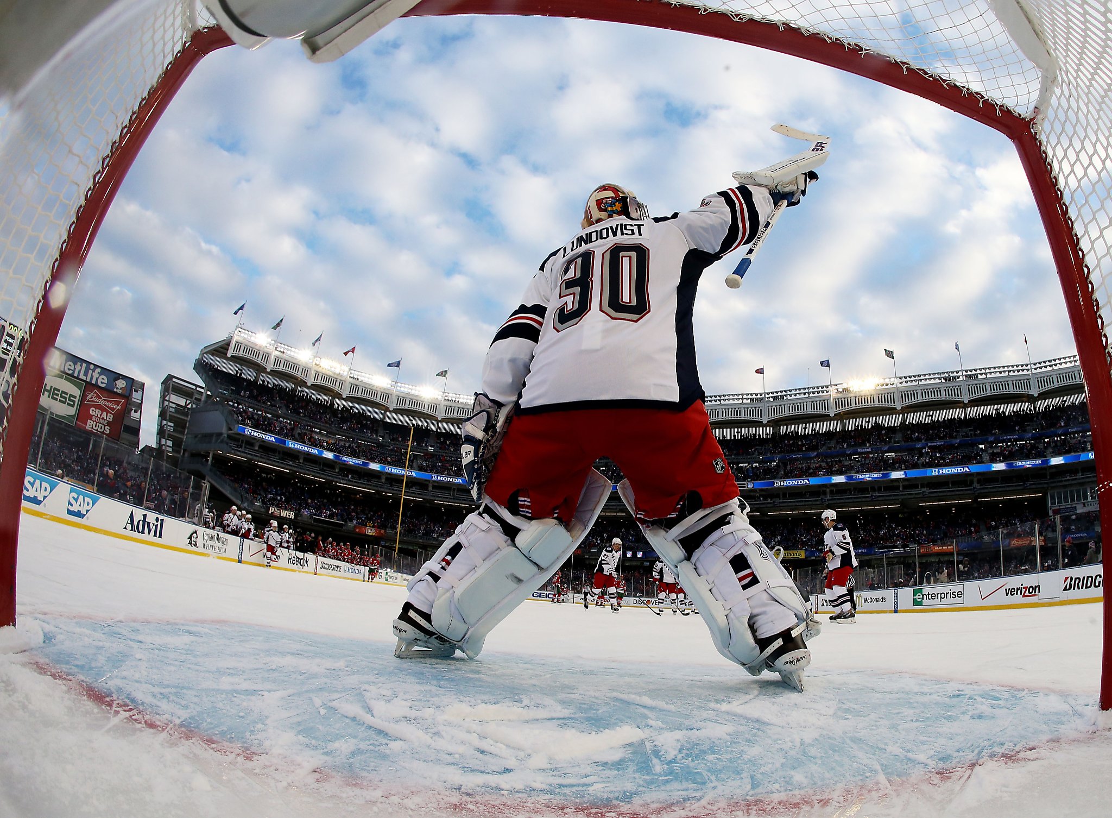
Prompt: How wide does the white hockey jersey @ (618, 310) measure?
A. 44 cm
B. 17 cm
C. 28 cm
D. 69 cm
Response: D. 69 cm

Prompt: Please, the length of the goalie catching glove @ (482, 440)?
A. 24 cm
B. 59 cm
C. 15 cm
D. 38 cm
Response: D. 38 cm

Prompt: How far does the camera sit from the goalie catching glove @ (482, 440)?
A. 129 cm
B. 259 cm
Response: B. 259 cm

Prompt: the depth at the white hockey jersey @ (618, 310)?
A. 492 cm
B. 165 cm
C. 237 cm
D. 342 cm
Response: C. 237 cm

